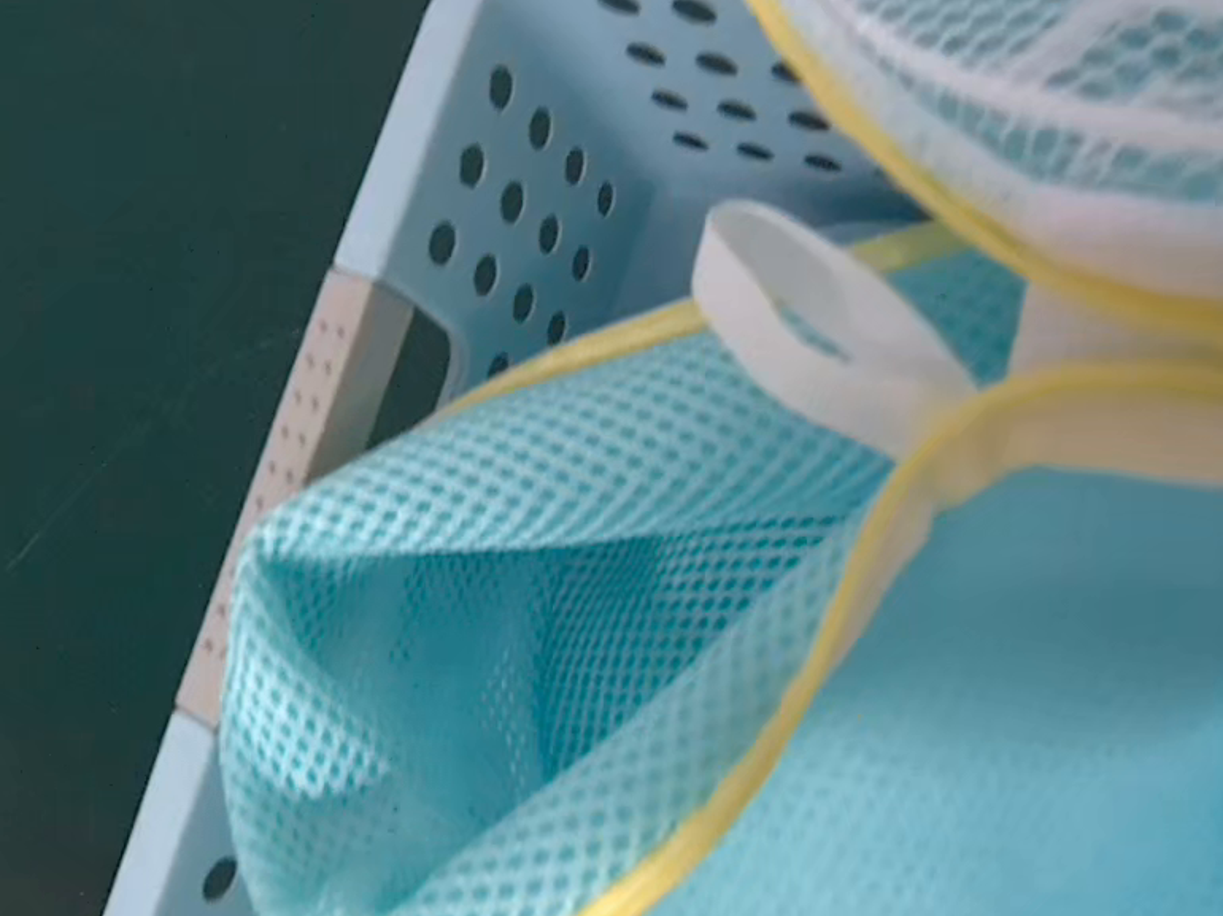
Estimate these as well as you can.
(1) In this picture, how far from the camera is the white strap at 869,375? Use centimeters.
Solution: 12.5
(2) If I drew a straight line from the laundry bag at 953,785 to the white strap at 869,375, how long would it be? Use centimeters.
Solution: 6.1
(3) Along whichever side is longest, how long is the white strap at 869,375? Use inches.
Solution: 1.4
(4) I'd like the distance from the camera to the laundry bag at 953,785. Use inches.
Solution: 5.9
